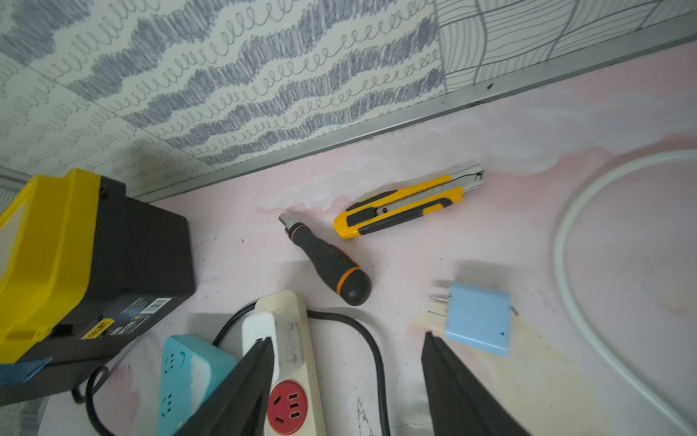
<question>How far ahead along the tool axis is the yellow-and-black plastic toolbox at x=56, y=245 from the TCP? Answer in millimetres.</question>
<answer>151</answer>
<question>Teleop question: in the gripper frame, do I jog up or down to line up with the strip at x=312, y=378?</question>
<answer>down</answer>
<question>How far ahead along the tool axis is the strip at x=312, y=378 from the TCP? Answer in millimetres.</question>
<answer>80</answer>
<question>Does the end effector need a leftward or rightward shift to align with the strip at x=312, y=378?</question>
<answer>left</answer>
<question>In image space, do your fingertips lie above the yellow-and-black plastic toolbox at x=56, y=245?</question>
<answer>no</answer>
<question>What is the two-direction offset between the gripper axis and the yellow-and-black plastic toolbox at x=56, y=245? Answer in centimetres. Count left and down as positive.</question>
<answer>[+30.7, +5.5]</answer>
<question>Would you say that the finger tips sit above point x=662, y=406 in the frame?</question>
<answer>yes</answer>
